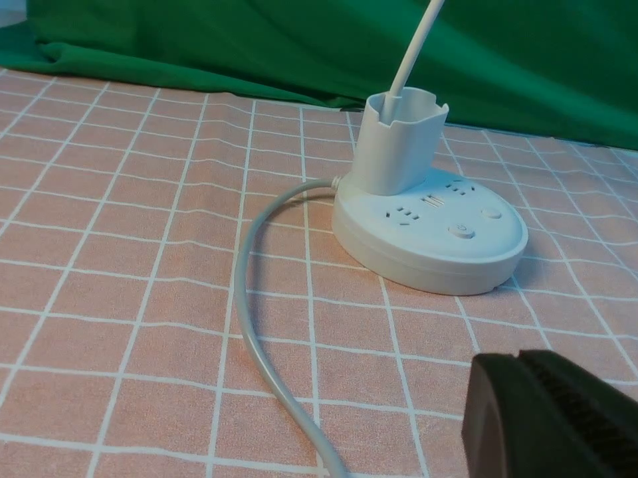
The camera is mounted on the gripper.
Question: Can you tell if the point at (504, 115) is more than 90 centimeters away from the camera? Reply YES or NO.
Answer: NO

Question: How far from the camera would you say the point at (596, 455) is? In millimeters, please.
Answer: 88 millimeters

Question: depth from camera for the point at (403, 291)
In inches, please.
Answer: 15.1 inches

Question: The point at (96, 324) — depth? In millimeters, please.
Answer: 312 millimeters

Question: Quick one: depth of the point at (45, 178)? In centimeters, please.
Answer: 42.4 centimeters

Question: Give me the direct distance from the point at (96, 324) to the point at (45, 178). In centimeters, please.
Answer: 16.3 centimeters

